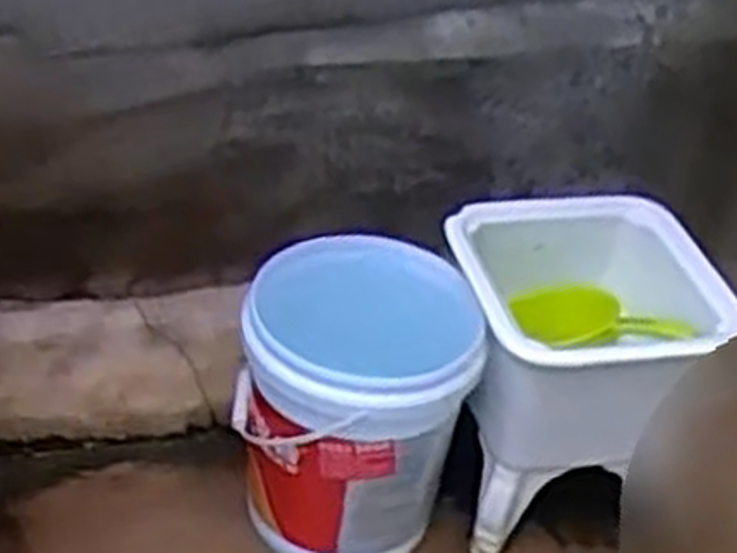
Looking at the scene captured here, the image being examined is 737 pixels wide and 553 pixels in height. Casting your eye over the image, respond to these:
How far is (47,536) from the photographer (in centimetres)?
198.4

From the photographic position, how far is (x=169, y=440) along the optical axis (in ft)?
6.833

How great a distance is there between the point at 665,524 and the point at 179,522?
740mm

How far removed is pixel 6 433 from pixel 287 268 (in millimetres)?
548

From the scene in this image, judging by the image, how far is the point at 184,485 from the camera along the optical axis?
6.757 feet

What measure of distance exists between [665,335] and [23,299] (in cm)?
100.0

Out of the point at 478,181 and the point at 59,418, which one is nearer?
the point at 59,418

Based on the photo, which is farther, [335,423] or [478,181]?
[478,181]

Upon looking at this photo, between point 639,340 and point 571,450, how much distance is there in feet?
0.634

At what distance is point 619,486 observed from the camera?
189.7 cm

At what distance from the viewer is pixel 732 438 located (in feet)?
6.270

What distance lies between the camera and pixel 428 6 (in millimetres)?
2179

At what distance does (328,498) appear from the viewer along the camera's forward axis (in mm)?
1823

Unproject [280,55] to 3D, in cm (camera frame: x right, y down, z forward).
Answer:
(-14.6, -36.6, 217.3)

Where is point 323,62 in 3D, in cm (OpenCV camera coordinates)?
(-7.3, -34.6, 212.3)

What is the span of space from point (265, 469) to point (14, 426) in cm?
44.6

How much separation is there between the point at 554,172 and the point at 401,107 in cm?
30.4

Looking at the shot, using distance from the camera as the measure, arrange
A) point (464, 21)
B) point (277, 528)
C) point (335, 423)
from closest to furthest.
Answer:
point (335, 423), point (277, 528), point (464, 21)

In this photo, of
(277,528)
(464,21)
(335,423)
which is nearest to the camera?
(335,423)

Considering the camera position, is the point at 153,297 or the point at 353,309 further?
the point at 153,297

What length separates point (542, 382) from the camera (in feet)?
5.784

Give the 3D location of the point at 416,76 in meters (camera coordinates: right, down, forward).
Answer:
(0.076, -0.319, 2.101)

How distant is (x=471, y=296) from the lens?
1.871 metres
